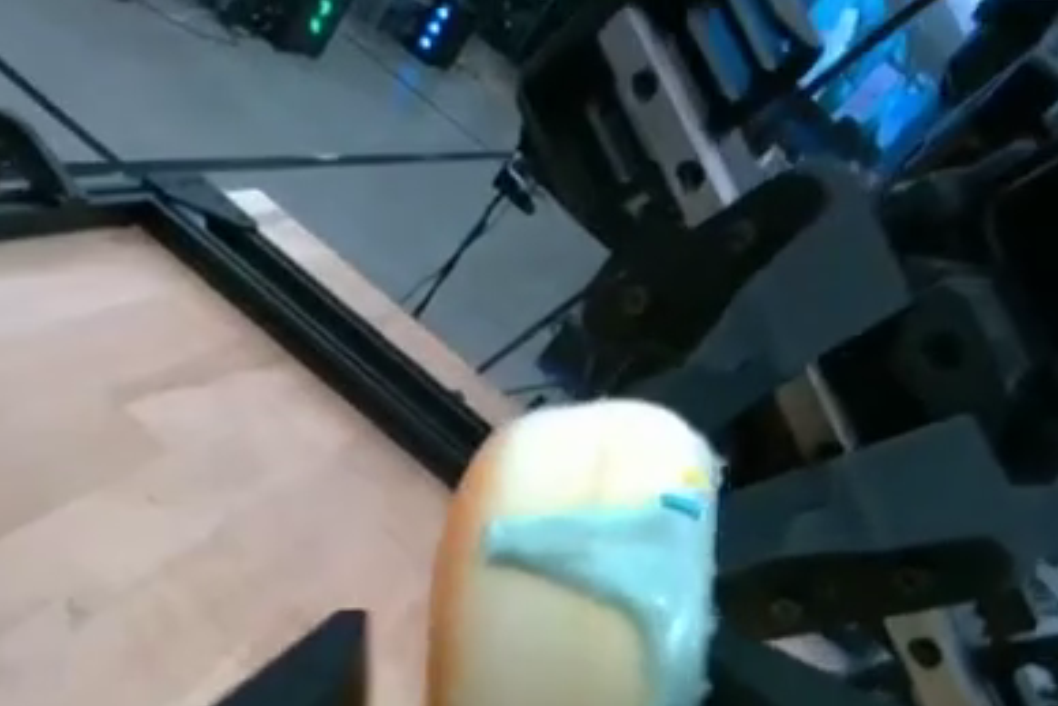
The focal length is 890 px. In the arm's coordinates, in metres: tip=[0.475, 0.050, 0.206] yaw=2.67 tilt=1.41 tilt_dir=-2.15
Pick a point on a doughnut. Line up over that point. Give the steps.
Doughnut: pixel (576, 655)
Where the gripper would land: below the image
Gap right in the image ≈ -0.008 m
Gap up in the image ≈ -0.024 m, after correcting for the viewing angle (in raw pixels, the point is above the landing spot)
Image right, in the arm's axes = (cos(yaw), sin(yaw)) = (cos(2.67), sin(2.67)) = (-0.891, 0.454)
Image up, in the arm's axes = (-sin(yaw), cos(yaw)) = (-0.454, -0.891)
Move = gap right · image right + gap up · image up = -0.008 · (-0.891, 0.454) + (-0.024) · (-0.454, -0.891) = (0.018, 0.018) m
Goal = tip + move = (0.475, 0.050) + (0.018, 0.018) = (0.493, 0.068) m
Length of the move = √(0.018² + 0.018²) = 0.025 m
Already lined up (within 0.02 m)? 0.025 ≥ 0.02, so no
